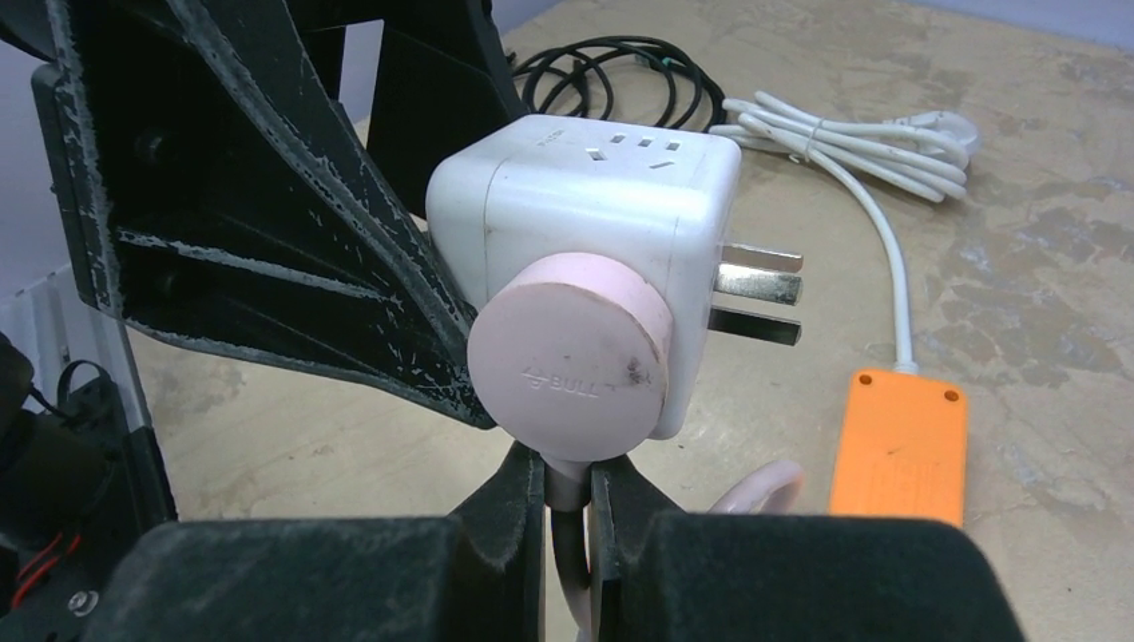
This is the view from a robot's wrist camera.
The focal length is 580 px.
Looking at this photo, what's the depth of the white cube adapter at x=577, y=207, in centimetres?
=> 10 centimetres.
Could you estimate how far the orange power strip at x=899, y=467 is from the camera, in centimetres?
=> 25 centimetres.
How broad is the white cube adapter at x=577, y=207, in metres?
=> 0.05 metres.
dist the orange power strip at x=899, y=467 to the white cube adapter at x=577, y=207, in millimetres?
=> 217 millimetres.
